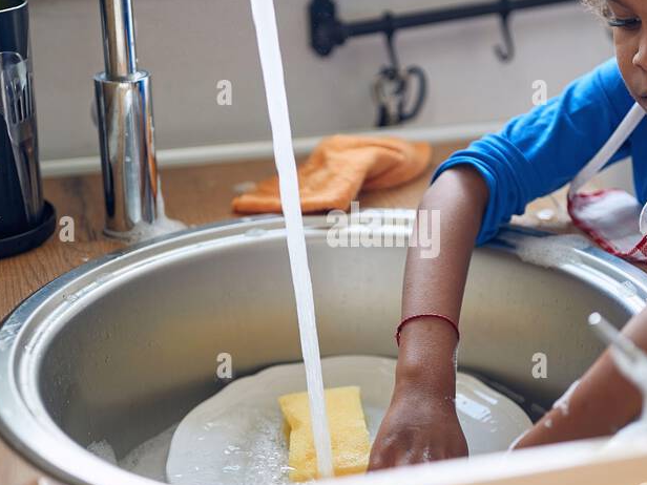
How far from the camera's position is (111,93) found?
1.08 meters

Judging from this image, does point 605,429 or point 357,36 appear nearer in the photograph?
point 605,429

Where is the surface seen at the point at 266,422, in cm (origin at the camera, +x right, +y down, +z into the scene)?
(-6, 17, 110)

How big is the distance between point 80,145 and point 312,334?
0.53 m

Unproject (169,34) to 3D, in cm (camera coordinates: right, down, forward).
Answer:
(-19, -25, 139)

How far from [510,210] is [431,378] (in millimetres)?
226

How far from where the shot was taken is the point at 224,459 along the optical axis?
3.40ft

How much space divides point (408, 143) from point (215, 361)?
1.17 ft

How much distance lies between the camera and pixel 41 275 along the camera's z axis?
105 cm

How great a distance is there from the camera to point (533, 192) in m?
1.15

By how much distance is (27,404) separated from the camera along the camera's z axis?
0.83 metres

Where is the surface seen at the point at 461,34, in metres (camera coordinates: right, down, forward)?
(0.19, -0.28, 1.53)

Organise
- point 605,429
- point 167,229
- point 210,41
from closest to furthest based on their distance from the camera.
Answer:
point 605,429, point 167,229, point 210,41

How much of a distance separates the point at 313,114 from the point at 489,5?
276 millimetres

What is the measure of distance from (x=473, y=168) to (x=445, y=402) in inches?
9.9

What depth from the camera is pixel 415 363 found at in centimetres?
100

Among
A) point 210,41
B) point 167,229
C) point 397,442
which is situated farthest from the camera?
point 210,41

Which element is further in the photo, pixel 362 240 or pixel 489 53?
pixel 489 53

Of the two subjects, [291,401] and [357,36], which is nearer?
[291,401]

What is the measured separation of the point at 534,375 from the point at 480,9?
568 millimetres

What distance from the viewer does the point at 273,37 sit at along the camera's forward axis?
3.26 feet

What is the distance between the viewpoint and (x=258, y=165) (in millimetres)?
1365

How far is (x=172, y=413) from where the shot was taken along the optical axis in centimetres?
115
